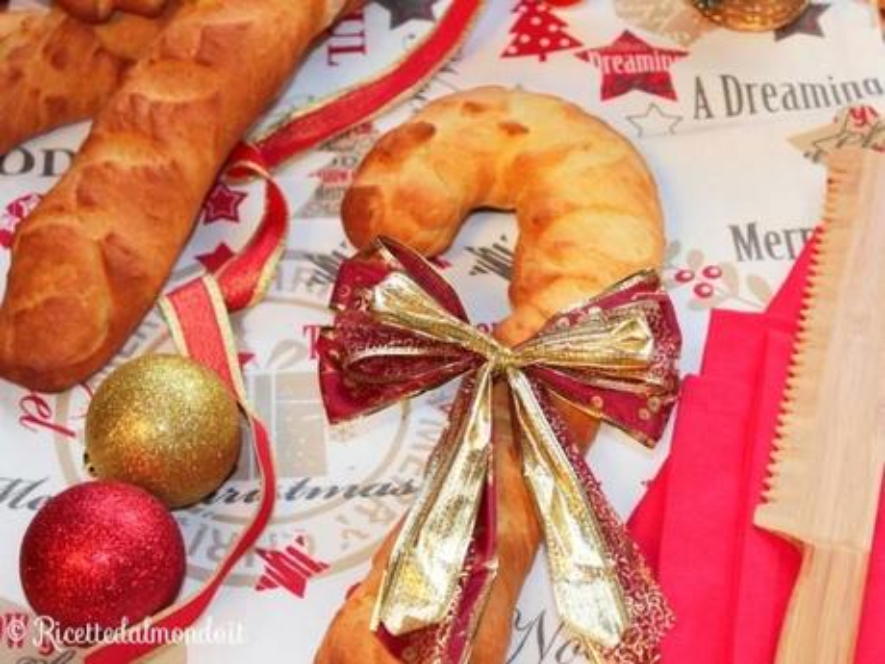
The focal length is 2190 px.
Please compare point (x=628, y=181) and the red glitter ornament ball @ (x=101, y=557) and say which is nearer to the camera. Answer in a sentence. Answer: Of point (x=628, y=181) and the red glitter ornament ball @ (x=101, y=557), the camera is closer to the red glitter ornament ball @ (x=101, y=557).
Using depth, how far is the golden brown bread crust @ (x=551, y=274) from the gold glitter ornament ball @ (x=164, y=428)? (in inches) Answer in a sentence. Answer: The golden brown bread crust @ (x=551, y=274) and the gold glitter ornament ball @ (x=164, y=428) are 6.6 inches apart.
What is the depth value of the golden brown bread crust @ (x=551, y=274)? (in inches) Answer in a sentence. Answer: From the viewpoint of this photo, the golden brown bread crust @ (x=551, y=274) is 34.4 inches away.
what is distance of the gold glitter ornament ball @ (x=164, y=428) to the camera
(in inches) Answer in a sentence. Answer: In camera coordinates, the gold glitter ornament ball @ (x=164, y=428) has a depth of 32.0 inches.
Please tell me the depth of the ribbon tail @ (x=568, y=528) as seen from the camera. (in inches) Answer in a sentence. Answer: From the viewpoint of this photo, the ribbon tail @ (x=568, y=528) is 31.4 inches away.
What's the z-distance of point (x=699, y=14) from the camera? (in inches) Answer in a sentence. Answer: Relative to the camera, point (x=699, y=14) sits at a depth of 40.6 inches.
